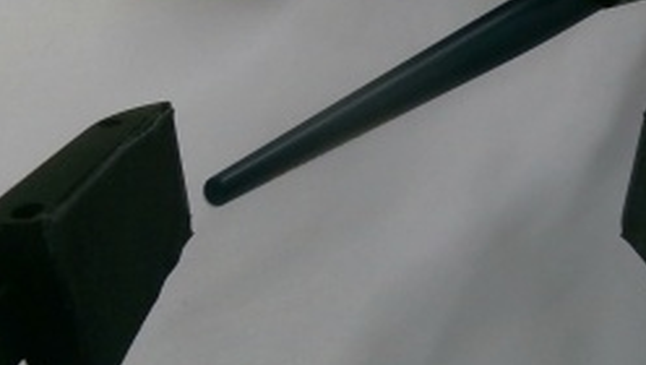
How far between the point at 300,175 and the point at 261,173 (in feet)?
0.26

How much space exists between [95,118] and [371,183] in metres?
0.14

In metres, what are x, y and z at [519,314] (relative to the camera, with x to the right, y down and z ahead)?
(0.060, 0.040, 0.166)

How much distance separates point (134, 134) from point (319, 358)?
0.368ft

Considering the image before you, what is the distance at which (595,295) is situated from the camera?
16.1cm

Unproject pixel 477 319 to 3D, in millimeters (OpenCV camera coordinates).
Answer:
(48, 42, 169)

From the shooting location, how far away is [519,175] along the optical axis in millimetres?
187

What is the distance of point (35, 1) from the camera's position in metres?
0.33

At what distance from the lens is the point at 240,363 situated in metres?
0.19

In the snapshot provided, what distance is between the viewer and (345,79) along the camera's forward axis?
0.23m

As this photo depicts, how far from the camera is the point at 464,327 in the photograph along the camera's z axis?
169mm

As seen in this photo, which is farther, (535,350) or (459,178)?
(459,178)

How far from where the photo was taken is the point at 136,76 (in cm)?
27.0

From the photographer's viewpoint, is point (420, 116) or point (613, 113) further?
point (420, 116)

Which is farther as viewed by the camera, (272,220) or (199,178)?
(199,178)

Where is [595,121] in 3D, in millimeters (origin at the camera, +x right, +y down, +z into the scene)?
(94, -21, 188)

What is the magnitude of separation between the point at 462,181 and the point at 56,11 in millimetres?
245

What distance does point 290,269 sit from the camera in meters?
0.20

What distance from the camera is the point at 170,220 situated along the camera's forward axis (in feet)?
0.32

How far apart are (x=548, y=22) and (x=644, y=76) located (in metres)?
0.09

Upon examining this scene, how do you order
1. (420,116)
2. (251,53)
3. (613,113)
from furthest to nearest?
(251,53) → (420,116) → (613,113)

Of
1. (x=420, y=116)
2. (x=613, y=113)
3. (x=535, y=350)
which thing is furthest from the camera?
(x=420, y=116)
